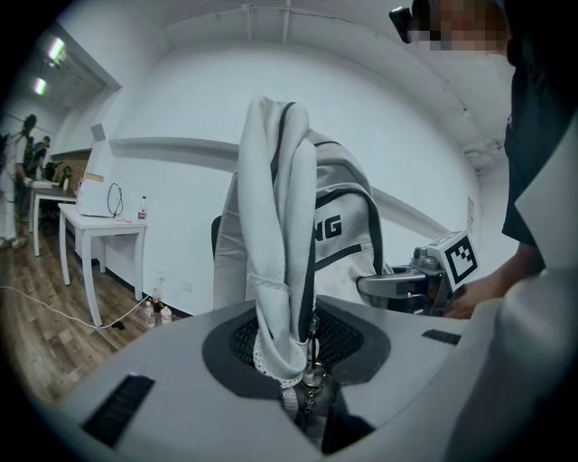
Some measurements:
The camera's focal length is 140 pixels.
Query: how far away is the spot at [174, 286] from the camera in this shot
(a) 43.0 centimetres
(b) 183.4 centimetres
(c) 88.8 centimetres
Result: c
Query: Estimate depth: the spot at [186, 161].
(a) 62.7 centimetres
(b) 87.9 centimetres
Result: b
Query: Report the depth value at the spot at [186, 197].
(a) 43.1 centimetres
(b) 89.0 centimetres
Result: b
